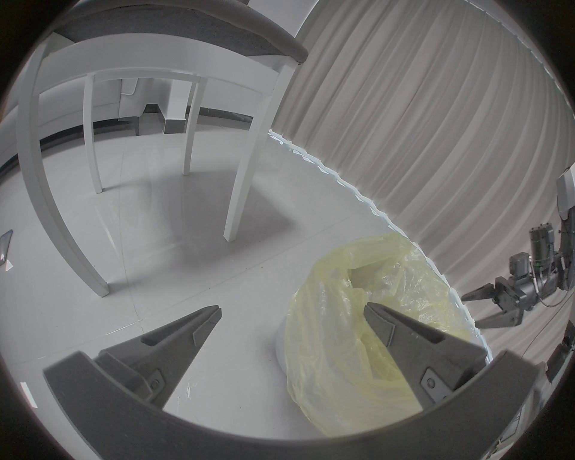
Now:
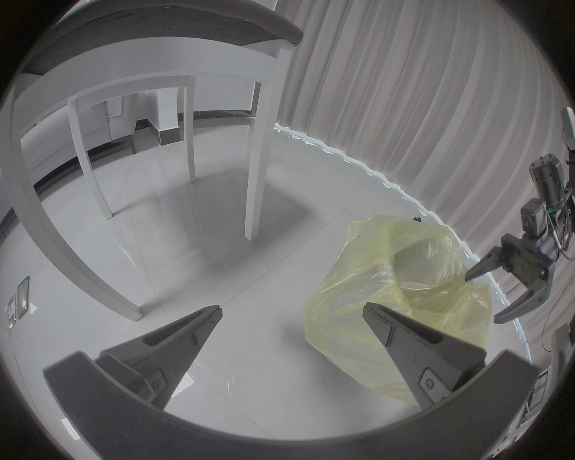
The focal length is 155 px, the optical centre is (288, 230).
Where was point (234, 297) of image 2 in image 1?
[202, 293]
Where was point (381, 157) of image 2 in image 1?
[374, 184]
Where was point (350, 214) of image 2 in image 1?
[332, 233]
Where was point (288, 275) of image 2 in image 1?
[259, 281]
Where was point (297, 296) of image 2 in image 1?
[264, 303]
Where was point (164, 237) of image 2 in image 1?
[147, 222]
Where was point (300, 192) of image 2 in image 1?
[287, 204]
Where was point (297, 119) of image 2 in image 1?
[300, 135]
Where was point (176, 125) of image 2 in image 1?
[183, 117]
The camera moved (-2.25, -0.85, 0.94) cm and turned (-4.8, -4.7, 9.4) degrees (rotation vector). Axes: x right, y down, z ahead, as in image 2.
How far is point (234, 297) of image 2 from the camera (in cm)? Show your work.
In image 1: (202, 293)
Lens distortion: too large to triangulate
Estimated depth ≈ 30.5 cm
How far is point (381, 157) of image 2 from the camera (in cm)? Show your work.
In image 1: (374, 184)
Lens distortion: too large to triangulate
Estimated depth ≈ 108.4 cm
